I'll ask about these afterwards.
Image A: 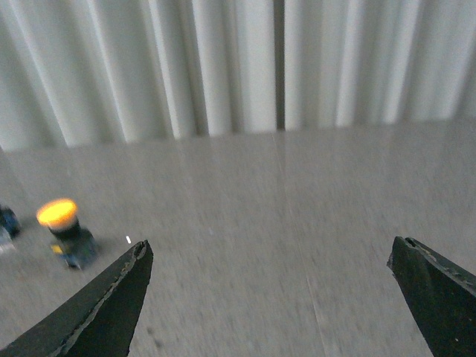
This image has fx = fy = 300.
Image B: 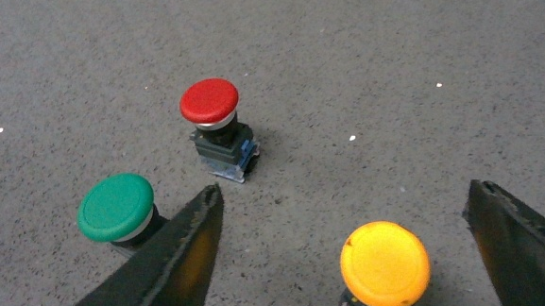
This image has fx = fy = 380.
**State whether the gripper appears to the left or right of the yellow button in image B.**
Left.

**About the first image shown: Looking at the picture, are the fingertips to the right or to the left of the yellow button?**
Right.

